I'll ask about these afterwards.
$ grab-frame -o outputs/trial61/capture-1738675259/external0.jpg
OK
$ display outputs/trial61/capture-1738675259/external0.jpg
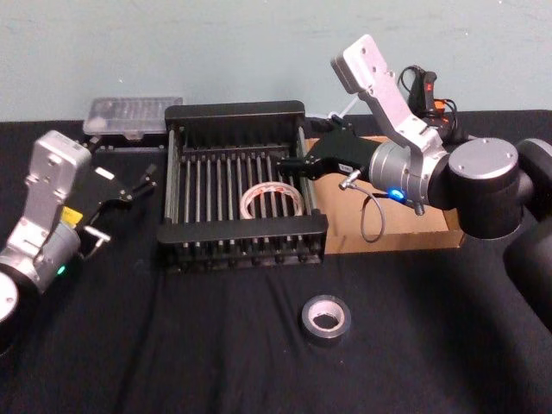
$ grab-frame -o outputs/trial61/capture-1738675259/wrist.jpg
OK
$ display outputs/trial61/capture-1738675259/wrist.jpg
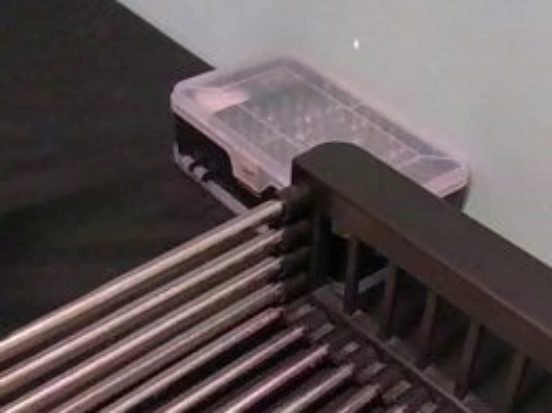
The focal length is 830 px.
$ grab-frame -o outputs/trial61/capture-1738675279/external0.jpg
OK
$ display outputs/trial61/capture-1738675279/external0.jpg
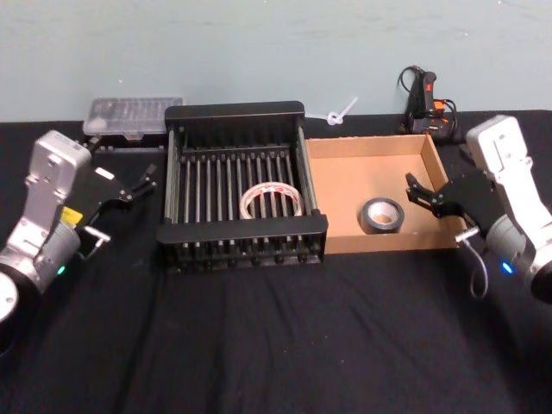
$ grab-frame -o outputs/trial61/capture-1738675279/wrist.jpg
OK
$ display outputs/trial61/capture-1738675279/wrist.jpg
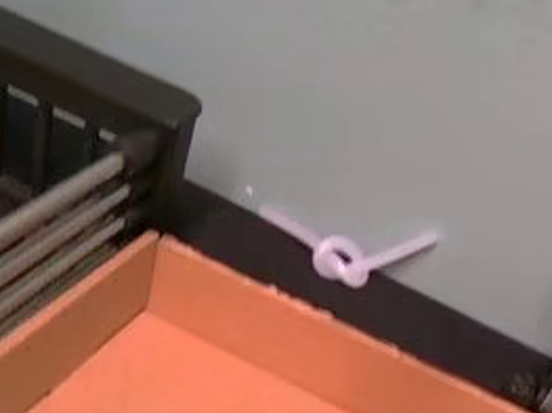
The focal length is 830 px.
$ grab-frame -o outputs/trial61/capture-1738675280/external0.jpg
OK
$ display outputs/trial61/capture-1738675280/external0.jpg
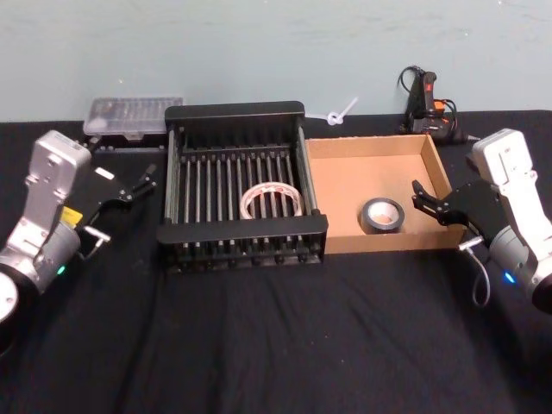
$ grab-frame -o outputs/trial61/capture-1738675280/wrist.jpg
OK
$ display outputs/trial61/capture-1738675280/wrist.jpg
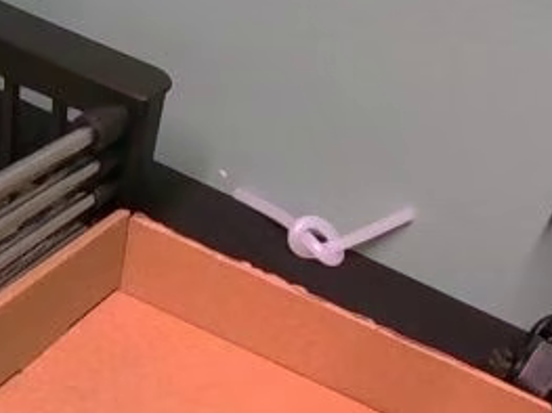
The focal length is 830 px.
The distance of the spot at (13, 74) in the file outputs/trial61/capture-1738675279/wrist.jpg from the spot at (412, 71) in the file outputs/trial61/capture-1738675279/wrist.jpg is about 6.7 inches.
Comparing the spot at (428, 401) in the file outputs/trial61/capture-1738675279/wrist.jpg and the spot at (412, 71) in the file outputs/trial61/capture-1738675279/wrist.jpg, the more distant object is the spot at (412, 71) in the file outputs/trial61/capture-1738675279/wrist.jpg.
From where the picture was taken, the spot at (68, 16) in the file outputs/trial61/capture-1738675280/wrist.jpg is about 18.6 inches away.
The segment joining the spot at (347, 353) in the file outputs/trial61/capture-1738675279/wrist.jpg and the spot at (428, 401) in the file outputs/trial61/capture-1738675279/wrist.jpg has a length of 1.5 inches.
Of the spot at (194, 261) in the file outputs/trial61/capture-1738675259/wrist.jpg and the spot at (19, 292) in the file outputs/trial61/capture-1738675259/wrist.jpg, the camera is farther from the spot at (19, 292) in the file outputs/trial61/capture-1738675259/wrist.jpg.
